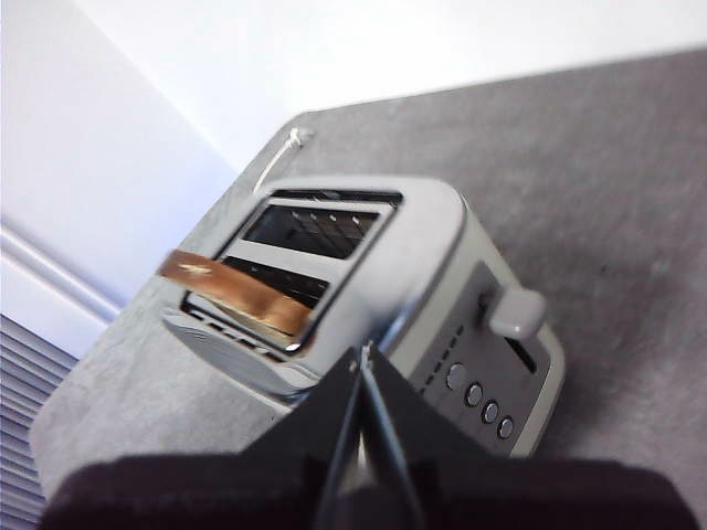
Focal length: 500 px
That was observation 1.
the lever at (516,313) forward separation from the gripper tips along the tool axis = 12 cm
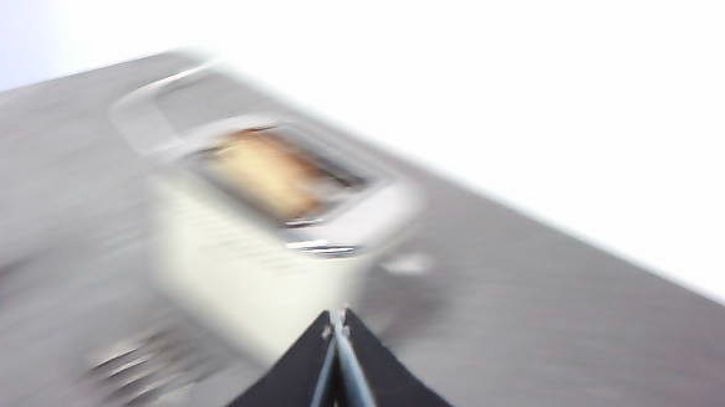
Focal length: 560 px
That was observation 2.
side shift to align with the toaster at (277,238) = left: 5 cm
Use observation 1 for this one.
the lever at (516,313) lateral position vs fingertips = right: 8 cm
